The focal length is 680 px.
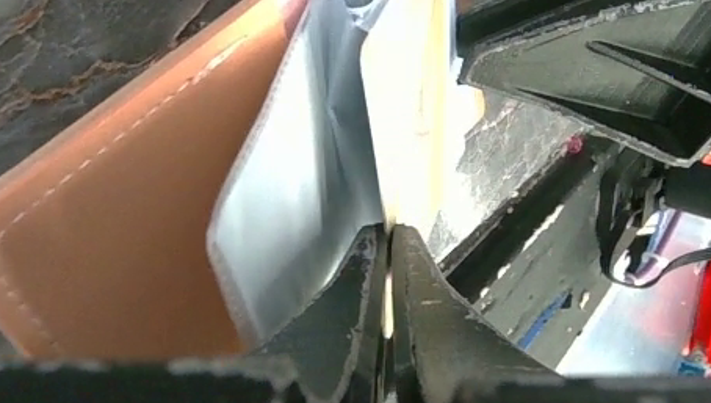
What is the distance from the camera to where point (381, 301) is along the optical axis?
0.10m

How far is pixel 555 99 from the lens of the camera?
0.19 meters

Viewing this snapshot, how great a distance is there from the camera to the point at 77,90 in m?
0.12

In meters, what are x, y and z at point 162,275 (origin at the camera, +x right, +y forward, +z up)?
(-0.036, 0.131, -0.014)

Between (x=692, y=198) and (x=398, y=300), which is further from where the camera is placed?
(x=692, y=198)

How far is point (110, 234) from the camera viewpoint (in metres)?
0.12

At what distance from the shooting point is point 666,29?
0.590 feet

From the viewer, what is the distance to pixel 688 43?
0.18m

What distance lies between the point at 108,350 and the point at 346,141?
2.37 inches

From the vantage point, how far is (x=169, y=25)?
13.1cm

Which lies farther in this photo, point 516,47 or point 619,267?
point 619,267

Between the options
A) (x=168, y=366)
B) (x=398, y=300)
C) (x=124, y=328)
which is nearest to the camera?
(x=168, y=366)

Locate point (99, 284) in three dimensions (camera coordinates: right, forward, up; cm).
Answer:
(-4.5, 12.2, -1.4)

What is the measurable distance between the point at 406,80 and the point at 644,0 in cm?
7.3

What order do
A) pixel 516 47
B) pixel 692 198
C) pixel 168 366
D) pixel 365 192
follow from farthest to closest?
pixel 692 198 → pixel 516 47 → pixel 365 192 → pixel 168 366

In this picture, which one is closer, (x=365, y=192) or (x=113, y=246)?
(x=113, y=246)

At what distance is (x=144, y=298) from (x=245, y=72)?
0.05 meters

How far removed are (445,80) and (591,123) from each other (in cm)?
5.7

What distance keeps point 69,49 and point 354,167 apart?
0.06 metres

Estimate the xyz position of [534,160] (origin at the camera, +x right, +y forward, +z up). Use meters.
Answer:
(0.079, 0.294, 0.018)

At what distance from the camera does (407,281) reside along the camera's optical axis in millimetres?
109

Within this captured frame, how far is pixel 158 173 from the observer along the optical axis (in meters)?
0.12

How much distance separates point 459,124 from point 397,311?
12.3 centimetres
